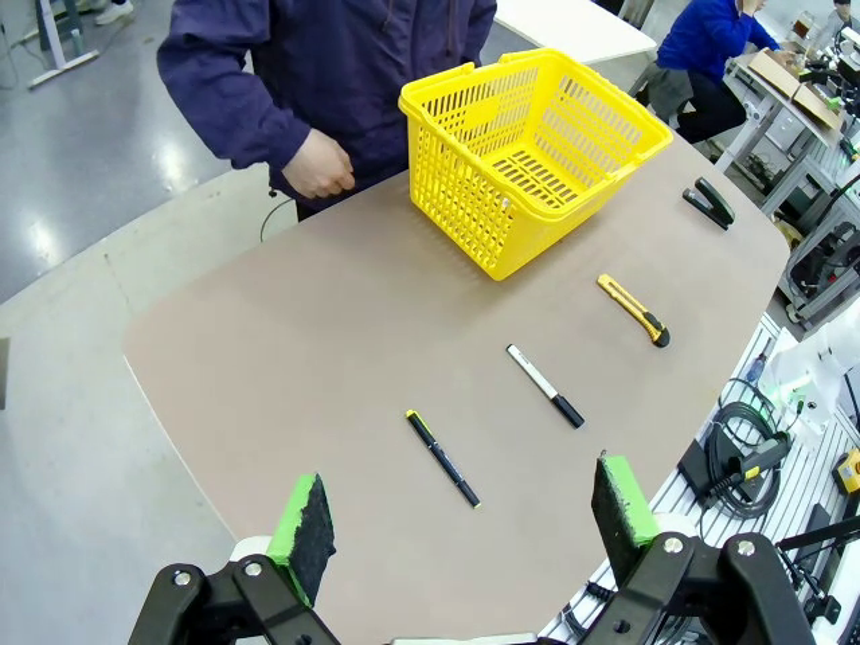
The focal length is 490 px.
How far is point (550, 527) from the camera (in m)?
0.52
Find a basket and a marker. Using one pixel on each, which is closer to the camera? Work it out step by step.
Basket: at (524, 141), depth ≈ 81.5 cm
Marker: at (559, 402), depth ≈ 58.7 cm
Compare the depths: 58.7 < 81.5
Closer: marker
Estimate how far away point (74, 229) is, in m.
1.58
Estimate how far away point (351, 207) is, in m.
0.69
